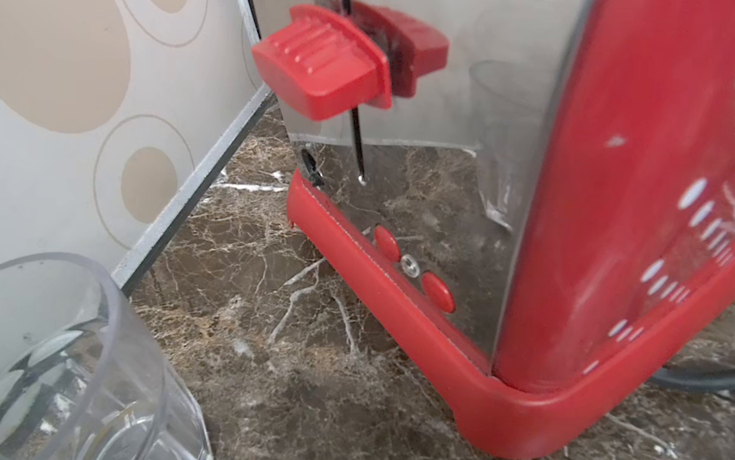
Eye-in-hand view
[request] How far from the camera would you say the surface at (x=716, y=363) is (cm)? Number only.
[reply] 17.6
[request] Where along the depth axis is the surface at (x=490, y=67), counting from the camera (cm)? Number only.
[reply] 8.3
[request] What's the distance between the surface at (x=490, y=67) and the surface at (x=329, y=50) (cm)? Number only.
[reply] 4.2
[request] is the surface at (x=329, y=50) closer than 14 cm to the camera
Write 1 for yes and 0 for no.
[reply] 1
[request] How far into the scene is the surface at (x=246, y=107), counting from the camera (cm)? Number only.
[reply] 44.6
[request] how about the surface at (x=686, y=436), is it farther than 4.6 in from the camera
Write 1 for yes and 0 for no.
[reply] 1
